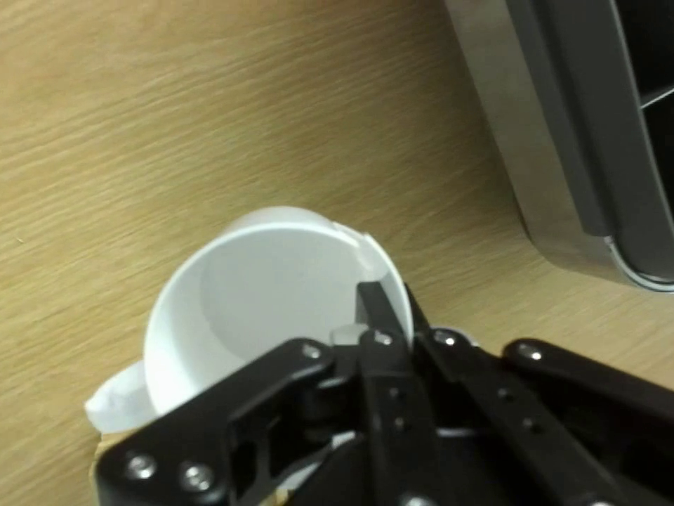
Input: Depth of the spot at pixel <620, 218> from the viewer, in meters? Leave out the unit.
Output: 0.271
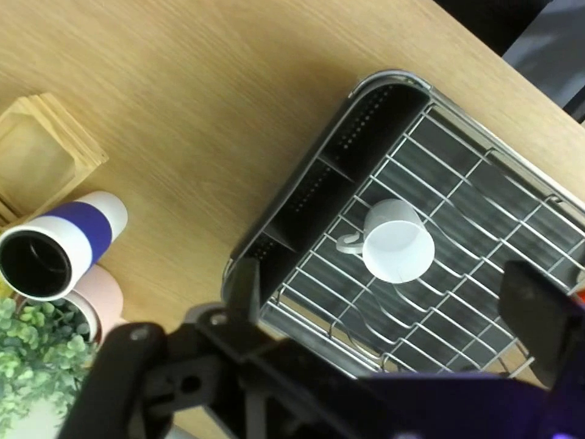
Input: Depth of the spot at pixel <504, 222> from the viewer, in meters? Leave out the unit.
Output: 0.546
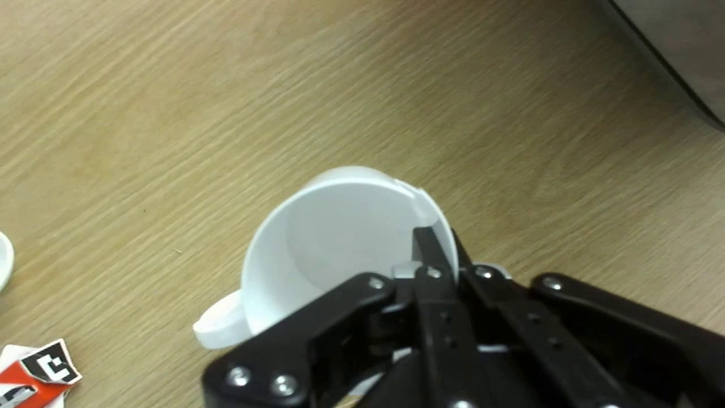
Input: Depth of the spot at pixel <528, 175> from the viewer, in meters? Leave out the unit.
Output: 0.270
